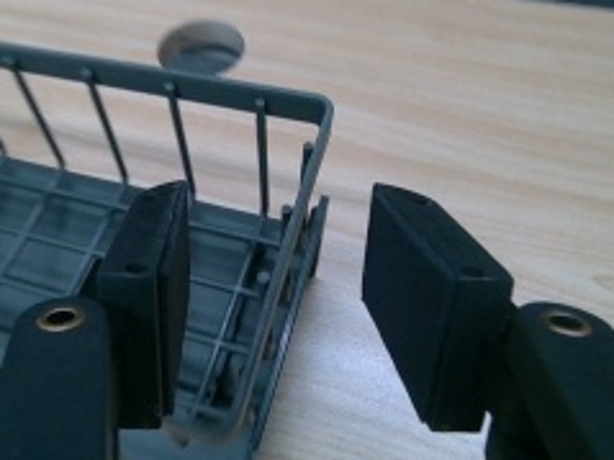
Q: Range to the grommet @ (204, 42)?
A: From the lens, the grommet @ (204, 42) is about 12.6 inches away.
